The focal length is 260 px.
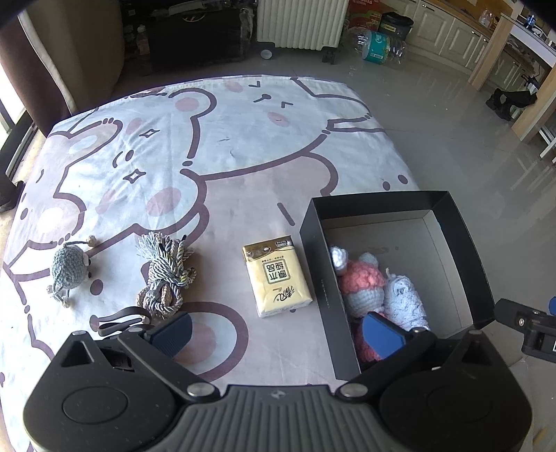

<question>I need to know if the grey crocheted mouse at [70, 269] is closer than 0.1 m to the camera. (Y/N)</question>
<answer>N.</answer>
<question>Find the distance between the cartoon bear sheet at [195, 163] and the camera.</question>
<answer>Approx. 0.348 m.</answer>
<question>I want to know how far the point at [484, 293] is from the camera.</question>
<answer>Approx. 0.241 m.</answer>
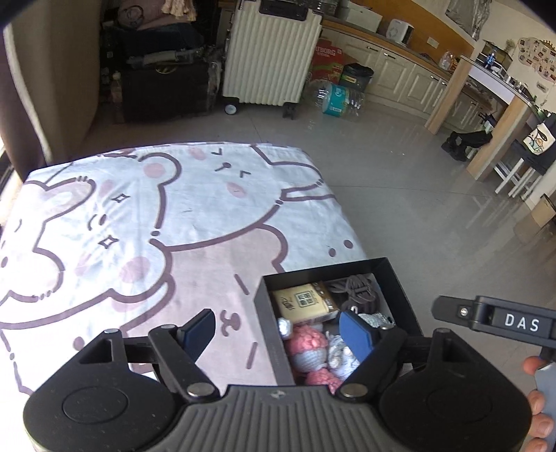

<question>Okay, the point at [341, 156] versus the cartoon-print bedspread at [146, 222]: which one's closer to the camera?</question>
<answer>The cartoon-print bedspread at [146, 222].</answer>
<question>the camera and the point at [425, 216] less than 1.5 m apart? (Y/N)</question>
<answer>Y.</answer>
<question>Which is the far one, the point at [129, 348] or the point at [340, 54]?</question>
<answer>The point at [340, 54].</answer>
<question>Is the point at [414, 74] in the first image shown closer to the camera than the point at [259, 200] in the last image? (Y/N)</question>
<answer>N.</answer>
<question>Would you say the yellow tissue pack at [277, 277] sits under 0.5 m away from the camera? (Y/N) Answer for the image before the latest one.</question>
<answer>Y.</answer>
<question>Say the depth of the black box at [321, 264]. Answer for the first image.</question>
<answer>Approx. 0.250 m.</answer>
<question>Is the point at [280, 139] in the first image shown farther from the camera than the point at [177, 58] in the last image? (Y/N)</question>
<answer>N.</answer>
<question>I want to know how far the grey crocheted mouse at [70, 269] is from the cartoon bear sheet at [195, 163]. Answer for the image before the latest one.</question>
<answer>Approx. 0.225 m.</answer>
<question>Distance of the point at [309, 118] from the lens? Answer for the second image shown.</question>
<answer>Approx. 1.142 m.</answer>
